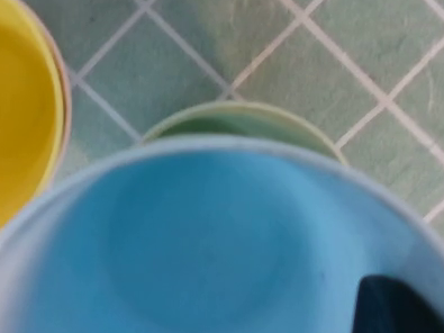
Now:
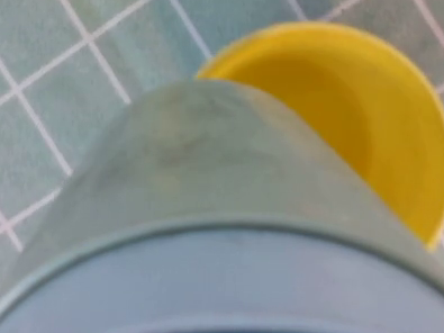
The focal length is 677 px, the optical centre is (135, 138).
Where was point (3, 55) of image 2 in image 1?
out of view
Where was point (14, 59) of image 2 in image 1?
out of view
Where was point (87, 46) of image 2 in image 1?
out of view
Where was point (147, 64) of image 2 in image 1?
out of view
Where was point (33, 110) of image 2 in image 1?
out of view
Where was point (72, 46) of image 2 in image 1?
out of view
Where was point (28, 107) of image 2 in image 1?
out of view
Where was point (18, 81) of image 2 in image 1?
out of view
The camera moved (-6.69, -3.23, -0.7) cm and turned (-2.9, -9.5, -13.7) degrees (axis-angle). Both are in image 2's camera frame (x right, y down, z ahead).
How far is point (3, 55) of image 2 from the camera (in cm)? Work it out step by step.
In image 1: out of view, so can't triangulate
Depth by eye ≈ 31.7 cm
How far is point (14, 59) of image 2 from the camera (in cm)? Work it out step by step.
In image 1: out of view, so can't triangulate
Depth by eye ≈ 31.6 cm
